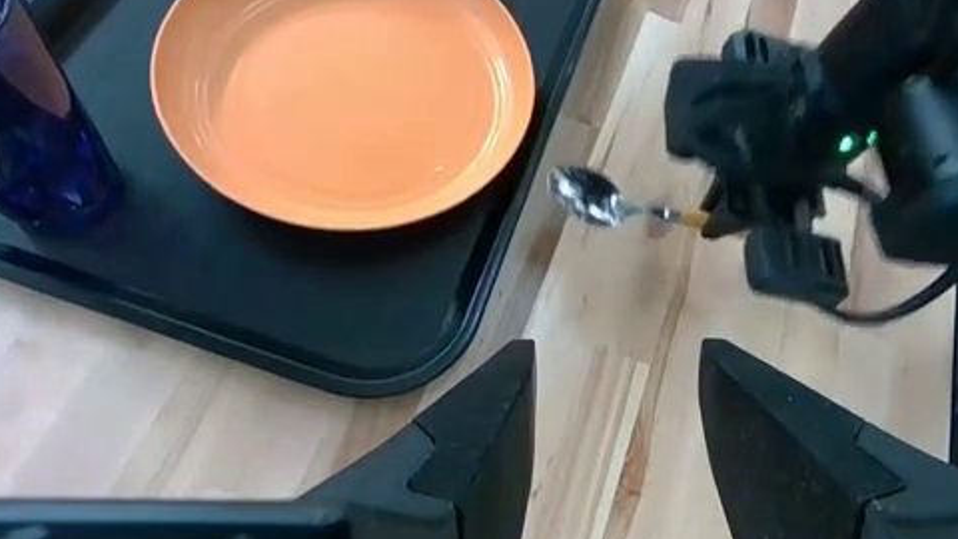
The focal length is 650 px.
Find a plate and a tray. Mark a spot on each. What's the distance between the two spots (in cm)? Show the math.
Plate: at (344, 84), depth ≈ 47.5 cm
Tray: at (344, 310), depth ≈ 41.2 cm
Difference across the image ≈ 16.3 cm
Depth difference = 47.5 - 41.2 = 6.3 cm
Straight-line distance = √(difference across the image² + depth difference²) = √(16.3² + 6.3²) = 17.5 cm
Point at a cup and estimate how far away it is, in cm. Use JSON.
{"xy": [14, 144], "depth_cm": 31.4}
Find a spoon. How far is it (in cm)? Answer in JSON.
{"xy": [587, 194], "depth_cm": 43.9}
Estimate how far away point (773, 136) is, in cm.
34.6
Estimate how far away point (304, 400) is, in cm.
38.6
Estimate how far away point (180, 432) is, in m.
0.364
